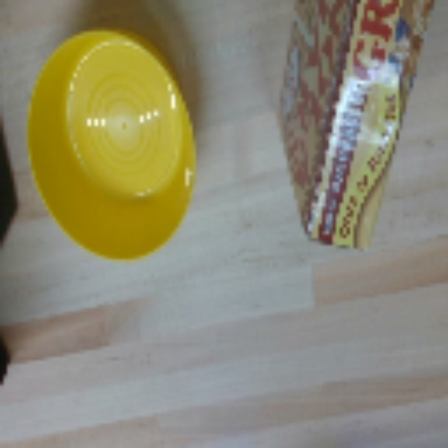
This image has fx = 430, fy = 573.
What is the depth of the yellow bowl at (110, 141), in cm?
32.3
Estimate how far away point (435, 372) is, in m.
0.430
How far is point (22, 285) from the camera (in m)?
0.402
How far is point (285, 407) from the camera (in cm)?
44.8
